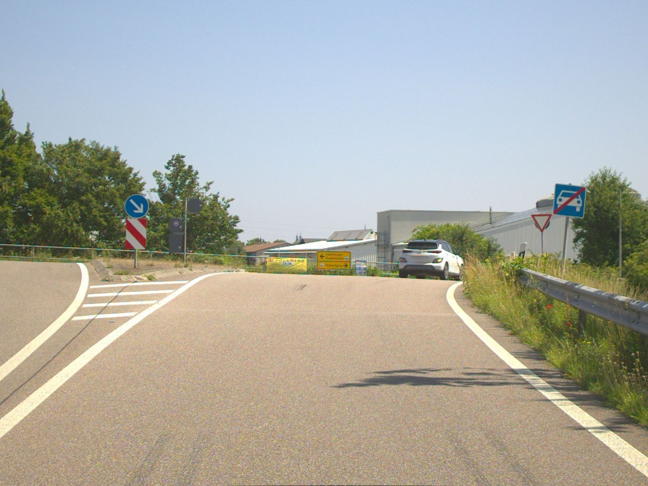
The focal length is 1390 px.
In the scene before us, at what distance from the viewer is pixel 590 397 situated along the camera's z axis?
11.5 metres

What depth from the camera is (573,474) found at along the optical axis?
27.1ft

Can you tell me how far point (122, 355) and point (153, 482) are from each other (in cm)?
691

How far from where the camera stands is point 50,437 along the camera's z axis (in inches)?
374

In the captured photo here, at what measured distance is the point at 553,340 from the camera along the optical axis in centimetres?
1612

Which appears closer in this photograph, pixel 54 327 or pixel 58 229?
pixel 54 327

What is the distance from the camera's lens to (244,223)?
76.2 meters

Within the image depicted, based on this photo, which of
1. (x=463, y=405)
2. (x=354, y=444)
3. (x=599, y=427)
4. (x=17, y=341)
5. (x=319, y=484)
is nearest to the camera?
(x=319, y=484)

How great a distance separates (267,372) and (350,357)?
171 centimetres

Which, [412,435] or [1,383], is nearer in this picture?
[412,435]

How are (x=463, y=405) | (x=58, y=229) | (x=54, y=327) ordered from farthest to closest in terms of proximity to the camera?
(x=58, y=229)
(x=54, y=327)
(x=463, y=405)

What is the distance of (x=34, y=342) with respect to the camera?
1617cm

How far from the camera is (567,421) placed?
34.0 ft

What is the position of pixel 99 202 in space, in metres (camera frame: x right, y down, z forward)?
(-12.05, -2.18, 74.64)

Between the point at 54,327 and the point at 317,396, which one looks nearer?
the point at 317,396

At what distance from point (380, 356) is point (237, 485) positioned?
7.36m

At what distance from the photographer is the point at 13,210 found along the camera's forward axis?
7218cm

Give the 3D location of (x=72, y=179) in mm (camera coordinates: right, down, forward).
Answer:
(-13660, -3418, 75373)

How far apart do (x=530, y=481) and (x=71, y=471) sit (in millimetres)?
2729

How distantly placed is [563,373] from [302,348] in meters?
3.43

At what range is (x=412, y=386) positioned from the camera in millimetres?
12526

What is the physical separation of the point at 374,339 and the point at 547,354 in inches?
98.5

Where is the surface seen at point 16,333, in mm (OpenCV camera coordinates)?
(-3854, 1134, 17425)
